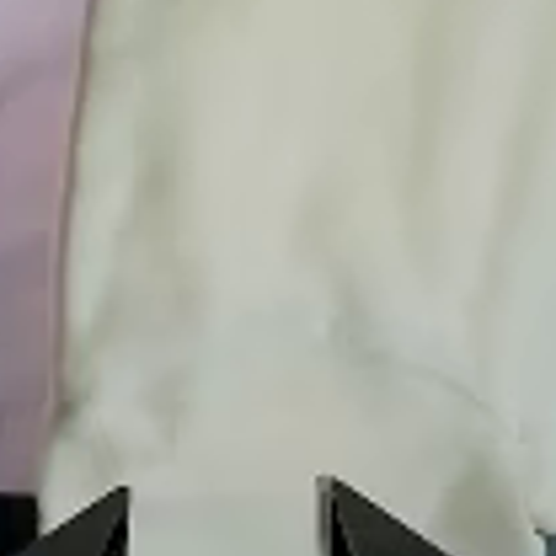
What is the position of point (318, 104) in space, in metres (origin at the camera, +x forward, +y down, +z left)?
(0.261, -0.035, -0.008)

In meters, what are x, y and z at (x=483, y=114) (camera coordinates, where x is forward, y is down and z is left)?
(0.298, -0.037, -0.047)

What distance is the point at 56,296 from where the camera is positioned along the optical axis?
0.244m

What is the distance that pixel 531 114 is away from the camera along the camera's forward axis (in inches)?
12.28

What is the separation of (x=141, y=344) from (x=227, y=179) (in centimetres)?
3.8

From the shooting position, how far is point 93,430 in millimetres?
264

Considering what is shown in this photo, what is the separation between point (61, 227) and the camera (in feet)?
0.780

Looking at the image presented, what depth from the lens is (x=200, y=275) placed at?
0.260m

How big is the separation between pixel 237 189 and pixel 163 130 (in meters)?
0.024

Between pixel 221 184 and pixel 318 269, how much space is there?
3.9 cm

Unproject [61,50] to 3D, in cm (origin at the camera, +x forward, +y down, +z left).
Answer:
(22.0, -3.9, 3.7)

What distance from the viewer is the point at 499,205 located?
320 millimetres

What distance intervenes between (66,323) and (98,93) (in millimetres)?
47

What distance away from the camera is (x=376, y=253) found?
29.4 cm

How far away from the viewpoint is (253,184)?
0.852 ft

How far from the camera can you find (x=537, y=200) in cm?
33.3

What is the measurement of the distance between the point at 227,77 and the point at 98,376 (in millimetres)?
65
